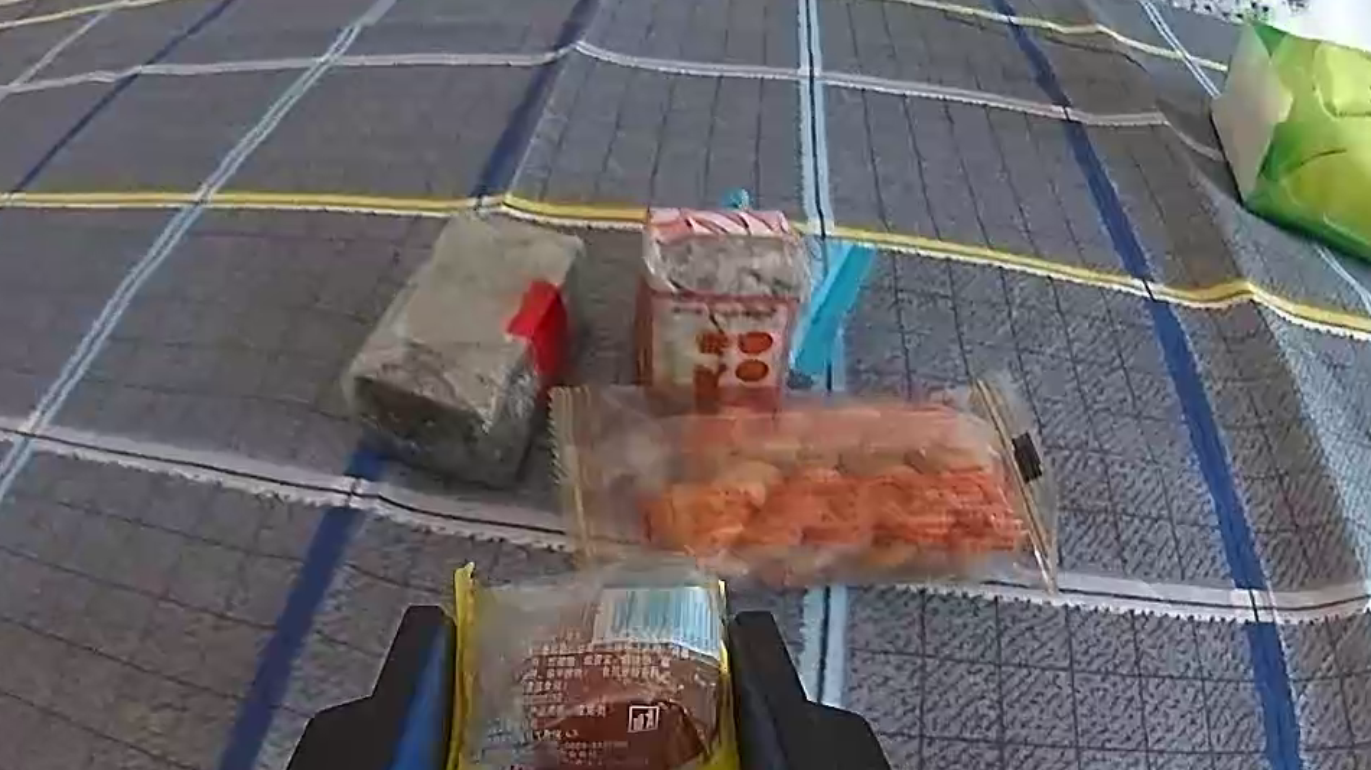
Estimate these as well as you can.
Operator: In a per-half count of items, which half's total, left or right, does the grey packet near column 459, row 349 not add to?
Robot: Right.
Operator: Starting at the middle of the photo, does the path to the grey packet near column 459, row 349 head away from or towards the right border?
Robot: Away from.
